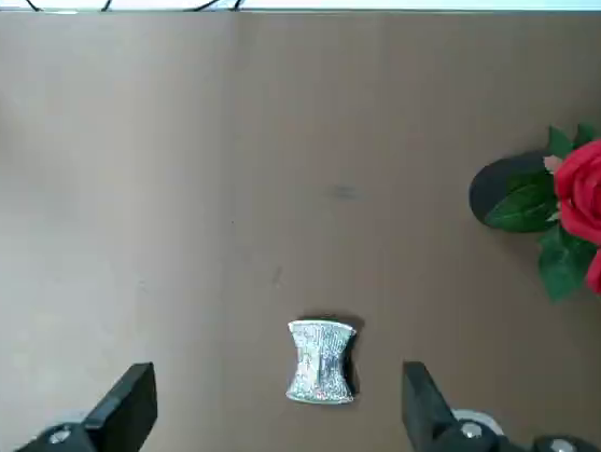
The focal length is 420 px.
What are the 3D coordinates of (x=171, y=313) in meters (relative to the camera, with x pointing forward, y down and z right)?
(0.602, 0.125, -0.185)

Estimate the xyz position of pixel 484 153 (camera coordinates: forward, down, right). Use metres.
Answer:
(0.590, -0.103, 0.262)

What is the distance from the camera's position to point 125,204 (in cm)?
60.2

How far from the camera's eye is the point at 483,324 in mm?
592

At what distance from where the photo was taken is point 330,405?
1.962 feet

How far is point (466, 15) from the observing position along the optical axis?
58.8cm

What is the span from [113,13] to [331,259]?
0.475 m

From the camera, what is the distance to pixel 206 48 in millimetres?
597

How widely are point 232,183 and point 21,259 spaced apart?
32.7 centimetres

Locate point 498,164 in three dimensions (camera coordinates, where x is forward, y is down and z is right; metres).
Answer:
(0.586, -0.087, 0.281)

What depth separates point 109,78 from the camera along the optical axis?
60.1 cm

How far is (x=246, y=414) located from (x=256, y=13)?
577 mm

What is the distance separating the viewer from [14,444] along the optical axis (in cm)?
60.8

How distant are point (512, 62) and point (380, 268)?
1.149 ft

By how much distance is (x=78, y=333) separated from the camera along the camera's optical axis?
0.605 metres

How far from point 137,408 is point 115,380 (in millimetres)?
553

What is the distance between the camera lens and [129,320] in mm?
603

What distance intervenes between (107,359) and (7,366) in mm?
147
